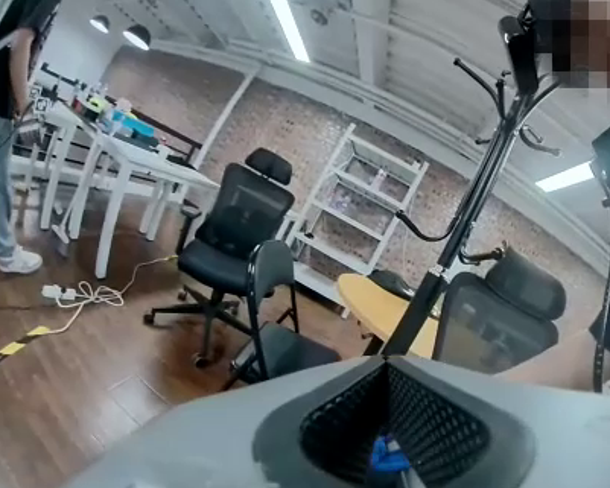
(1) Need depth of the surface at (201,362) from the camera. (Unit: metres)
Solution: about 1.053 m
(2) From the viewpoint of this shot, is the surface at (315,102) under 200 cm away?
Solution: no
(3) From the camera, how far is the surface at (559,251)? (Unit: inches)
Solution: about 71.8 in
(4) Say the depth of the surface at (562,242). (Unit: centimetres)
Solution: about 180.2 cm
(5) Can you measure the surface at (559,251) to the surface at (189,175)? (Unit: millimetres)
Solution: about 4064 mm
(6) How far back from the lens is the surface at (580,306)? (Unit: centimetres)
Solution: about 166.3 cm
